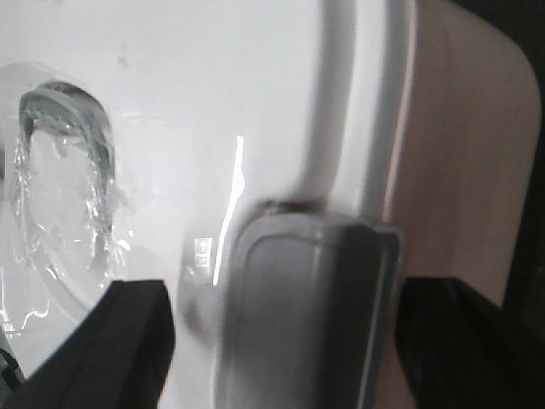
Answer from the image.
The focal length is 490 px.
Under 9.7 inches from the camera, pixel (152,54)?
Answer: Yes.
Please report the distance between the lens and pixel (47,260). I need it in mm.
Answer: About 229 millimetres.
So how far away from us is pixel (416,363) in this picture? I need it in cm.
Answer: About 9.3 centimetres.
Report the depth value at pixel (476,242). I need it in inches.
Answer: About 6.2 inches.
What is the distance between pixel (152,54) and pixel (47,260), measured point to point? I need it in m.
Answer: About 0.133 metres.
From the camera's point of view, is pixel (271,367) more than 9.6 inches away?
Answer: No.
